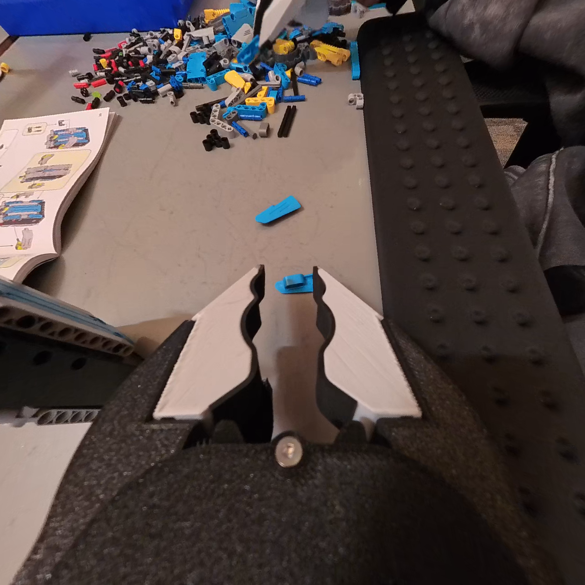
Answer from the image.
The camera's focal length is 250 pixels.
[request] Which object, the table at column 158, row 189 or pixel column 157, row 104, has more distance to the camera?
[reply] Pixel column 157, row 104
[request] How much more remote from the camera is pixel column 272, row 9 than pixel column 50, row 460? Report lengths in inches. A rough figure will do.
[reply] Around 4in
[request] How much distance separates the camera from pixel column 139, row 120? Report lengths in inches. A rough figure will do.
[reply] Around 11in
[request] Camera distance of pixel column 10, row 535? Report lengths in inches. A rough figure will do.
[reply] Around 5in
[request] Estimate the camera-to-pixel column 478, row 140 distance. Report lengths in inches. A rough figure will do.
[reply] Around 8in
